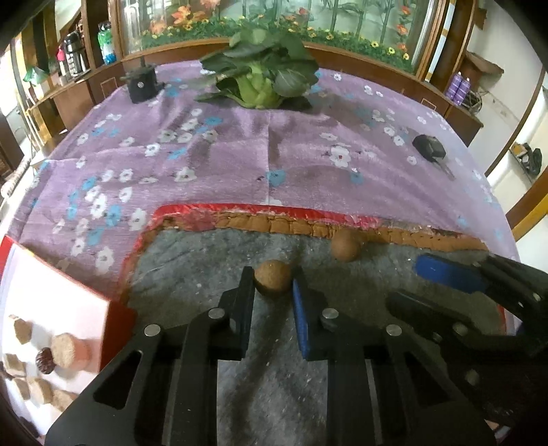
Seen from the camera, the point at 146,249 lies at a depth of 5 inches.
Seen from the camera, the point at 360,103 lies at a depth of 13 inches.
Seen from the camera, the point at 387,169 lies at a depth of 8 inches.
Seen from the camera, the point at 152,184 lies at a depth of 7 inches.
